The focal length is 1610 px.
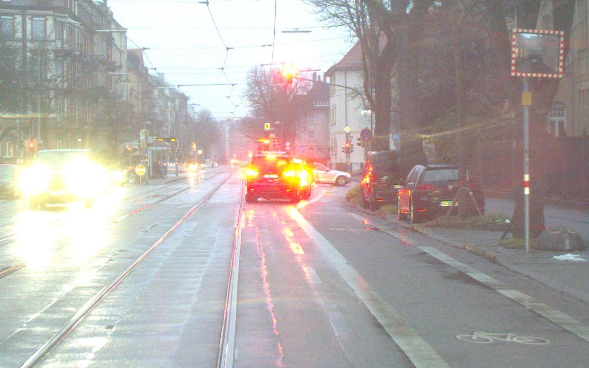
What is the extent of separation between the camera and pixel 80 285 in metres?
18.6

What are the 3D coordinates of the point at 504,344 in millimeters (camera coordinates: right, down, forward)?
(1769, 1340, 13570)

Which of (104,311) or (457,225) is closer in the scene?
(104,311)

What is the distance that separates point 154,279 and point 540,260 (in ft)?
22.2

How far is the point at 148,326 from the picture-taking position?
47.6 ft

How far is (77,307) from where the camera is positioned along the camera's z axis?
52.6 feet

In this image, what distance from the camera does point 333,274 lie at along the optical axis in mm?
20911

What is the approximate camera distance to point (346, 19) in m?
66.9

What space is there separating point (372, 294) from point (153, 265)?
5303mm

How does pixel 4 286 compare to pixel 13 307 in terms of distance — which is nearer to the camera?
pixel 13 307

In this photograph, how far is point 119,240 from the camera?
2879cm

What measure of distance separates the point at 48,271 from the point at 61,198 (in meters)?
30.1

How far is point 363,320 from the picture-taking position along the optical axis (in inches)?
598

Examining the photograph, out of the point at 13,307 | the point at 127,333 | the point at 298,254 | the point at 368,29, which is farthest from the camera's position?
the point at 368,29

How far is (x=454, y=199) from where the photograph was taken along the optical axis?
1485 inches

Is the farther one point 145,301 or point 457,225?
point 457,225

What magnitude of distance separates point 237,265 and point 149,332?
28.4ft

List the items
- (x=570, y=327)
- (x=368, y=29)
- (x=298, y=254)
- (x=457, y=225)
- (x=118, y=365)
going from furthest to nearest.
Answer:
1. (x=368, y=29)
2. (x=457, y=225)
3. (x=298, y=254)
4. (x=570, y=327)
5. (x=118, y=365)

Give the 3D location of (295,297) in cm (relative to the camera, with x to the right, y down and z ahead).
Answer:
(1, 121, 1717)

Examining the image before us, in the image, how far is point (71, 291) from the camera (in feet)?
59.0

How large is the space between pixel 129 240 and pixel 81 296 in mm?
11249

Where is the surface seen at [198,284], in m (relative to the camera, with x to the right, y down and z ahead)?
(-1.14, 1.18, 18.99)

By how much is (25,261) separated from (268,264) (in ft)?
12.1
